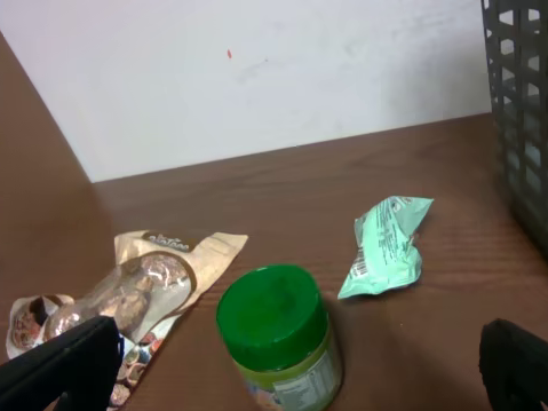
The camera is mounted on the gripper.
### Under 0.4m from the camera, the point at column 271, row 334? Answer in JSON.
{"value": true}

### Distance of the point at column 287, row 337 from the lens? Use m. Roughly is fine. Answer in JSON.
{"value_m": 0.20}

### What is the distance between the camera and the point at column 177, row 308? Use m. Roughly is fine. Answer in JSON.
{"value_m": 0.36}

### Guess how far the point at column 216, row 79 is from the lens. Use m. Roughly is fine. Answer in JSON.
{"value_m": 0.60}

### i need the depth for the point at column 389, row 344
Use m. Roughly is fine. Answer in JSON.
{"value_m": 0.27}

### I wonder if the point at column 6, row 239 is further away from the camera than the point at column 535, row 224. Answer in JSON.
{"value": true}

